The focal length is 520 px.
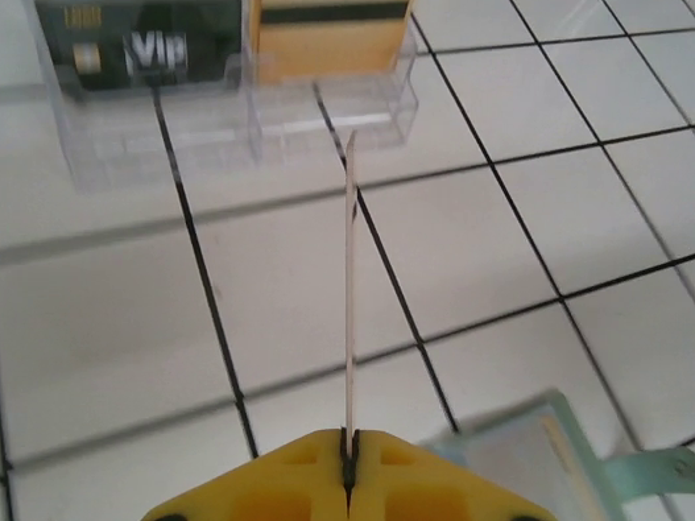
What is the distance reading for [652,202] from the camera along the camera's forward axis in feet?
1.221

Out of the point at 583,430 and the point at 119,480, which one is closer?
the point at 119,480

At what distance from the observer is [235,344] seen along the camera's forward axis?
0.257m

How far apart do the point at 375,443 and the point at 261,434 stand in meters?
0.173

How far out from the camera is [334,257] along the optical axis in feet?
0.956

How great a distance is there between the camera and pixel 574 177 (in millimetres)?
364

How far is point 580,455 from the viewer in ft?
0.888

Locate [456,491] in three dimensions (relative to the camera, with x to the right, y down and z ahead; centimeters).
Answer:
(1.5, 3.1, 7.0)

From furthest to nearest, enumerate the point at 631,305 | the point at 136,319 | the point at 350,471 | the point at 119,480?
the point at 631,305
the point at 136,319
the point at 119,480
the point at 350,471

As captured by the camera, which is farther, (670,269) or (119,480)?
(670,269)

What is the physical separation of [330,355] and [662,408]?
7.79 inches

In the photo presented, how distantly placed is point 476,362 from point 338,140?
15.7 cm

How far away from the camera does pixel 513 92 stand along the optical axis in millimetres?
386

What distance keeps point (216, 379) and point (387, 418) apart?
86 millimetres

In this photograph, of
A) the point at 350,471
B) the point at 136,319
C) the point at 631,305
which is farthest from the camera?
the point at 631,305

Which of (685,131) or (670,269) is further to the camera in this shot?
(685,131)

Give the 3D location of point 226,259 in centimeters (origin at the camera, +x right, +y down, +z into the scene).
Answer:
(-6.4, -0.1, 27.6)

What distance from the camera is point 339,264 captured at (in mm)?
290

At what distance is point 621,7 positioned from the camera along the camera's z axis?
0.471 metres

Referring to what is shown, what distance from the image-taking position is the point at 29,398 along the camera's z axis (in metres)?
0.225

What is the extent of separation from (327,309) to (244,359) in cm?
5.1

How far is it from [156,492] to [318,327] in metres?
0.106

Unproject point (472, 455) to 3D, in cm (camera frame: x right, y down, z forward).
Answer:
(6.1, 9.6, 25.4)
